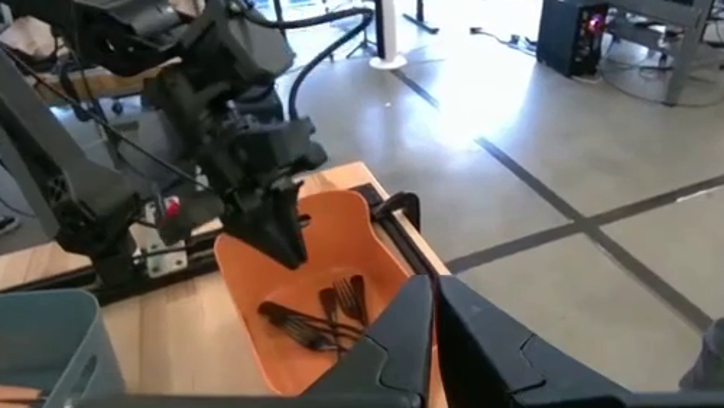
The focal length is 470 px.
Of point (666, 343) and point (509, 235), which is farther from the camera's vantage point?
point (509, 235)

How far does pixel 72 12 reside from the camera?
40.7 cm

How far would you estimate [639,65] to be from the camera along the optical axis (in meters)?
3.467

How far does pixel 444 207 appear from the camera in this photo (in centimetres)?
222.9

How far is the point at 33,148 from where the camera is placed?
21.33 inches

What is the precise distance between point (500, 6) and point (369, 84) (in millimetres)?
2095

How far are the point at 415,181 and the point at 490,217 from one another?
479mm

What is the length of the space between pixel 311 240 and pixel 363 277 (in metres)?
0.085

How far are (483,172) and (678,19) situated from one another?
167.0cm

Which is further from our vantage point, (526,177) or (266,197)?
(526,177)

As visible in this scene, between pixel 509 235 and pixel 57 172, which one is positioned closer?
pixel 57 172

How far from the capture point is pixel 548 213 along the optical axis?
210.6cm

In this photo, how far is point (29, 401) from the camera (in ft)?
1.708

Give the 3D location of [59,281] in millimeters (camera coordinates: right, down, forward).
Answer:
(-413, 107, 670)

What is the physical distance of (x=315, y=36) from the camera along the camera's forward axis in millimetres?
4516

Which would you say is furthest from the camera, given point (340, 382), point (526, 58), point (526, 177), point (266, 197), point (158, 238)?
point (526, 58)

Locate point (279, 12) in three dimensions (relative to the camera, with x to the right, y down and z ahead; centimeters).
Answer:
(-80.2, -188.7, 477.0)

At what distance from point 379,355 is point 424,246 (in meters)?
0.603

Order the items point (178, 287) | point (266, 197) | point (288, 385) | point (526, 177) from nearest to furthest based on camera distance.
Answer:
point (266, 197), point (288, 385), point (178, 287), point (526, 177)

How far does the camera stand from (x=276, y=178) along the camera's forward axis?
0.452 meters

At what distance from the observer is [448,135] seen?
286.0 cm

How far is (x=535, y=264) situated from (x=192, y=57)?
170.1 centimetres

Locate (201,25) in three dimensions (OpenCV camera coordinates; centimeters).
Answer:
(-12.6, -14.1, 38.6)
